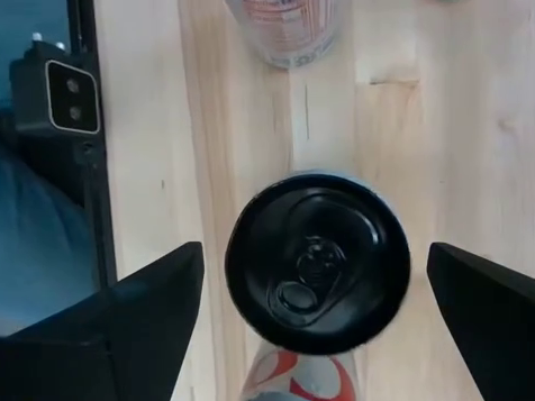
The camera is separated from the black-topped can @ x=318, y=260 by 10.9 centimetres.
